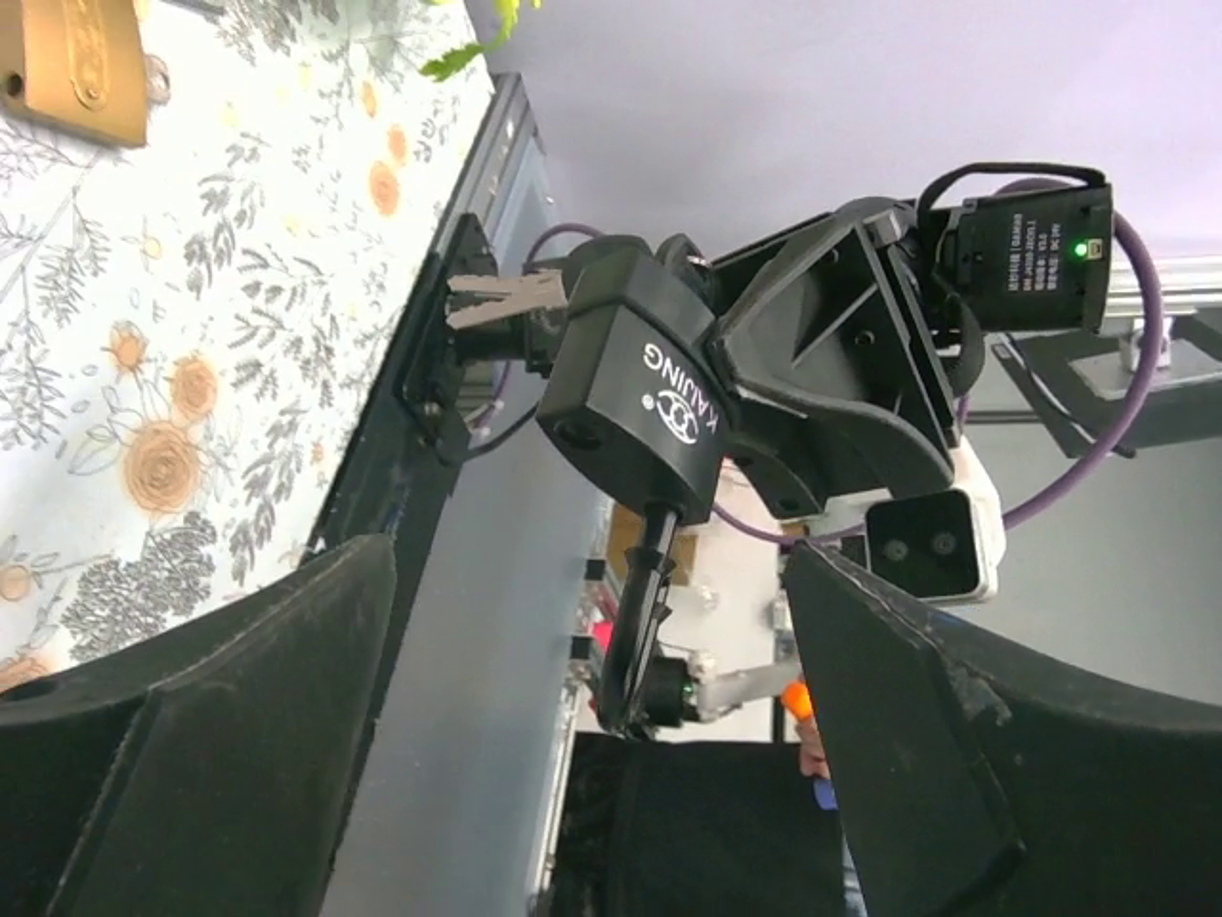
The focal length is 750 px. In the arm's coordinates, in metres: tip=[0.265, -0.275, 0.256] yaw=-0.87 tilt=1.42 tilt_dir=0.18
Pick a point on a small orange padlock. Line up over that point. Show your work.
Small orange padlock: pixel (77, 67)
Going straight down, the gripper lands: left of the picture
Error right in the picture: about 0.039 m
Error up in the picture: about 0.183 m
Picture right, in the arm's axes = (cos(yaw), sin(yaw)) = (cos(-0.87), sin(-0.87)) = (0.645, -0.764)
Picture up, in the arm's axes = (-sin(yaw), cos(yaw)) = (0.764, 0.645)
Move = error right * picture right + error up * picture up = 0.039 * (0.645, -0.764) + 0.183 * (0.764, 0.645) = (0.165, 0.088) m
New position = tip + move = (0.265, -0.275) + (0.165, 0.088) = (0.430, -0.187) m
Length of the move = sqrt(0.165^2 + 0.088^2) = 0.187 m
Lined up before moving (within 0.02 m)? 0.187 >= 0.02, so no
